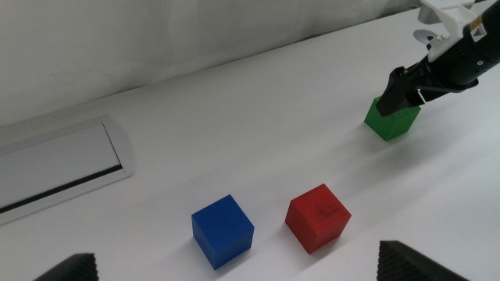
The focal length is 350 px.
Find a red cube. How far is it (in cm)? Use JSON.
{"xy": [317, 217], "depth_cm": 36.9}
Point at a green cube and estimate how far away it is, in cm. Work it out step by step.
Position in the image: (391, 121)
Edges: (370, 109), (409, 127)
Apparent size = √((409 − 370)² + (127 − 109)²) = 43 px
Actual size ≈ 6.0 cm
Depth = focal length × actual size ÷ apparent size = 350 × 6.0 ÷ 43 = 48.8 cm
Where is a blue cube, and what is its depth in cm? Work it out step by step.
Position in the image: (223, 231)
Edges: (207, 206), (238, 254)
Apparent size = √((238 − 207)² + (254 − 206)²) = 57 px
Actual size ≈ 6.3 cm
Depth = focal length × actual size ÷ apparent size = 350 × 6.3 ÷ 57 = 38.7 cm
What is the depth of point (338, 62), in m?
0.62
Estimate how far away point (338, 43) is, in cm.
66.4
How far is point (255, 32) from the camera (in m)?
0.62
